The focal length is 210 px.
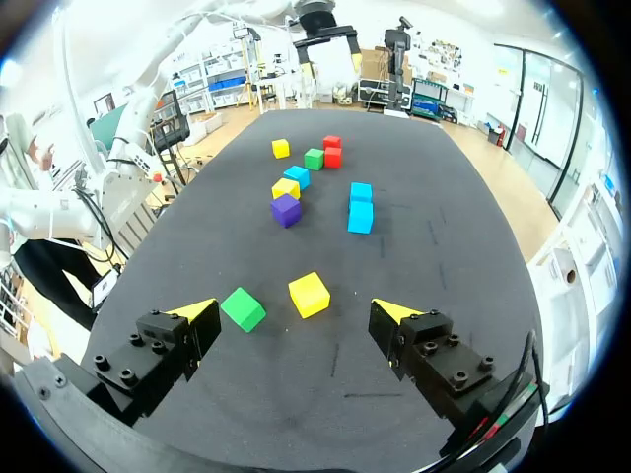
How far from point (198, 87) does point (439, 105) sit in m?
5.370

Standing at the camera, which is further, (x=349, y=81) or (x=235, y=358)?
(x=349, y=81)

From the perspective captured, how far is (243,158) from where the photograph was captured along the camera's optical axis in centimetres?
44.7

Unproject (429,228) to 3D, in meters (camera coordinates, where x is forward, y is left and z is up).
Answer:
(0.272, -0.191, 0.002)

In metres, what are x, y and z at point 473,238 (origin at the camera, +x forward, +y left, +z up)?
(0.249, -0.273, -0.015)

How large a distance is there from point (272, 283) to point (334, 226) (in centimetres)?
11.7

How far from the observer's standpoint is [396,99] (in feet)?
6.597

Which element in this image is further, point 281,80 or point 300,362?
point 281,80

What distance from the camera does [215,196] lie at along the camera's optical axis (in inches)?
13.95

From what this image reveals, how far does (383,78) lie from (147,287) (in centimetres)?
407.0

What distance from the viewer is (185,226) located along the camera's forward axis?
1.006 feet

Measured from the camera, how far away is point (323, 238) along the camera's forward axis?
0.892ft

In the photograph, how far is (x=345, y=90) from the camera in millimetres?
3317

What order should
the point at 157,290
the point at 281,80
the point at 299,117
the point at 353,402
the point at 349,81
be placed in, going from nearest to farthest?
the point at 353,402
the point at 157,290
the point at 299,117
the point at 281,80
the point at 349,81

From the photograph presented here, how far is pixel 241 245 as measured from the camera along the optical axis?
0.273 metres

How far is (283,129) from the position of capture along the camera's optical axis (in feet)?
1.823

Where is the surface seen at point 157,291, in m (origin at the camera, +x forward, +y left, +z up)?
(0.225, 0.197, -0.084)

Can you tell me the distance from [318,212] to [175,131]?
6.211ft

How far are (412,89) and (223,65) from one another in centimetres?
391.2

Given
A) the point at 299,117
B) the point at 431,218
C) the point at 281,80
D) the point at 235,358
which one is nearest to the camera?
the point at 235,358

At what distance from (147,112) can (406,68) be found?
403.0cm

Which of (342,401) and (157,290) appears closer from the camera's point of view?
(342,401)

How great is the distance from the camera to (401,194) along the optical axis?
0.326m
